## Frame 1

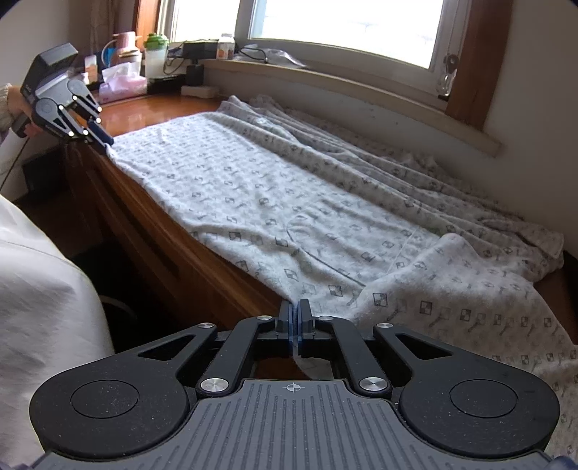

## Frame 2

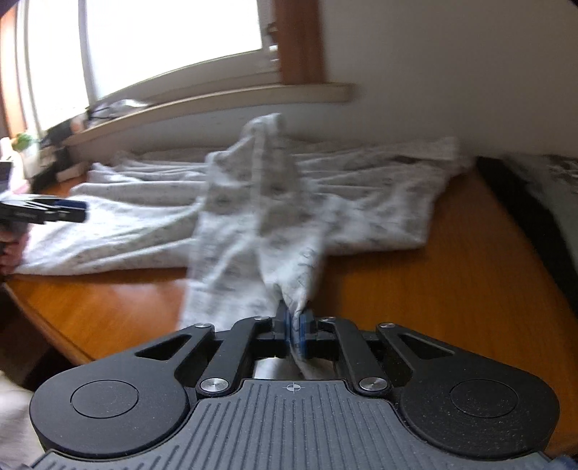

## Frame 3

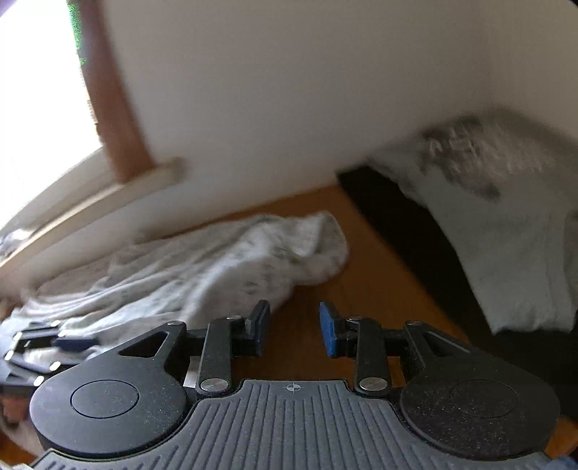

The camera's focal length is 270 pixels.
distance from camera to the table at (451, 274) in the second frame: 18.6 cm
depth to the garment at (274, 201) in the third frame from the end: 26.9 cm
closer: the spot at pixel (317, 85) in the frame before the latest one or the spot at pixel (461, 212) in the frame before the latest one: the spot at pixel (461, 212) in the frame before the latest one
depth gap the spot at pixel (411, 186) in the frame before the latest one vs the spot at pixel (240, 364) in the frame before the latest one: 20.1 cm
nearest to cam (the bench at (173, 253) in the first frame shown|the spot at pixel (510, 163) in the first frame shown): the bench at (173, 253) in the first frame shown
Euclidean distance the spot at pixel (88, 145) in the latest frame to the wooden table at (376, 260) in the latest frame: 58.9 cm
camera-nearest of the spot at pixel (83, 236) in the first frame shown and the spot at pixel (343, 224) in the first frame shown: the spot at pixel (343, 224) in the first frame shown
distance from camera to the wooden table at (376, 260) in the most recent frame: 23.8 cm
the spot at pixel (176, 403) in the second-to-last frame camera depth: 4.6 cm
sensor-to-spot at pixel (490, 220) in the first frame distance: 29.6 cm
